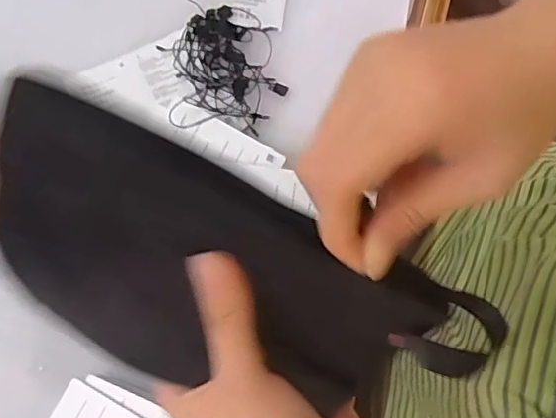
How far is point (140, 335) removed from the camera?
241 millimetres

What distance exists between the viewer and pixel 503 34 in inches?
8.77

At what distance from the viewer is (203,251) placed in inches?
8.94

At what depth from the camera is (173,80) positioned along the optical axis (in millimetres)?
421

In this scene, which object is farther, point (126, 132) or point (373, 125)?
point (126, 132)

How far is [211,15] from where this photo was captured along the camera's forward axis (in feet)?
1.42

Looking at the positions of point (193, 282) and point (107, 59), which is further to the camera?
point (107, 59)

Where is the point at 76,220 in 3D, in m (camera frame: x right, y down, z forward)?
(-0.076, 0.004, 0.226)

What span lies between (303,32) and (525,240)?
22.0 cm

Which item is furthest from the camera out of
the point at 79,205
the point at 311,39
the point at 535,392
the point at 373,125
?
the point at 311,39

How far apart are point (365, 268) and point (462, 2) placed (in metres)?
0.52

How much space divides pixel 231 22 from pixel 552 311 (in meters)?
0.29

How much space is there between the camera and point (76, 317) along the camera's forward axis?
0.24m

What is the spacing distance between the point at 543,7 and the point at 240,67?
0.23m

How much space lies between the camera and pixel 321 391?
0.805 feet

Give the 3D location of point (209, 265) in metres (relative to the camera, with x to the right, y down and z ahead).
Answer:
(-0.026, 0.022, 0.229)

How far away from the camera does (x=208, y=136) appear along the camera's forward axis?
398 millimetres

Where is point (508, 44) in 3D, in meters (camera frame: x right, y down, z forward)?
(0.089, -0.064, 0.218)

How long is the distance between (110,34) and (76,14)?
33 millimetres

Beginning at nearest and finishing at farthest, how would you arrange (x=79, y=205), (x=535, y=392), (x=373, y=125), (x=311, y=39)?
(x=373, y=125), (x=79, y=205), (x=535, y=392), (x=311, y=39)

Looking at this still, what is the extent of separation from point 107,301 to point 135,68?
238 millimetres

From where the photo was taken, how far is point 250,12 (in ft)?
1.41
